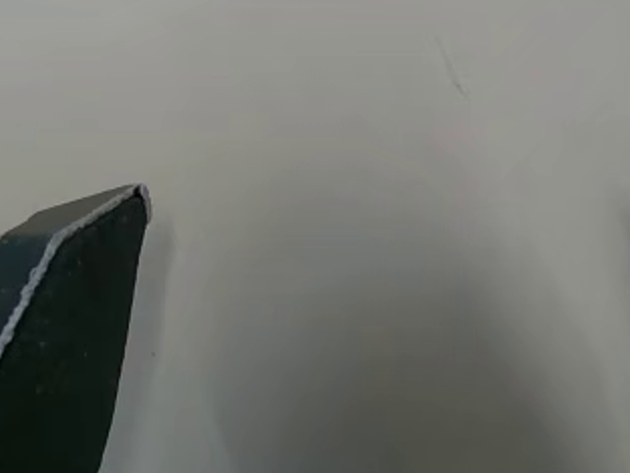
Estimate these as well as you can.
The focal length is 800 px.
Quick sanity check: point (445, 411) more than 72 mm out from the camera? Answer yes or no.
Yes
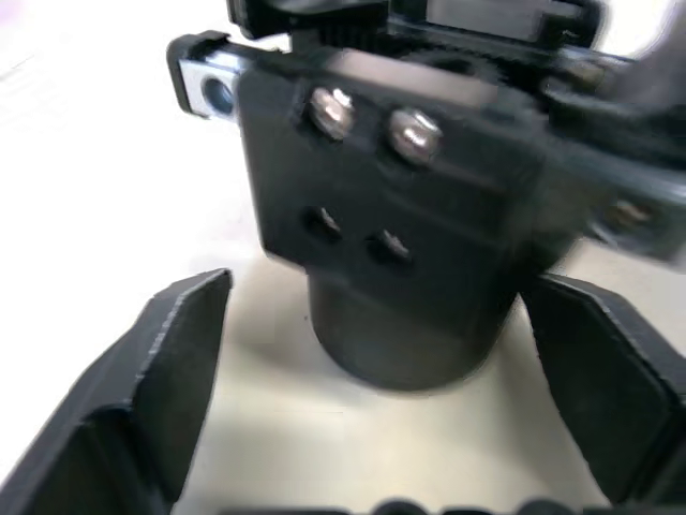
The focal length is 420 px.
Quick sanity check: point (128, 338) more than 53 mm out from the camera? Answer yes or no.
Yes
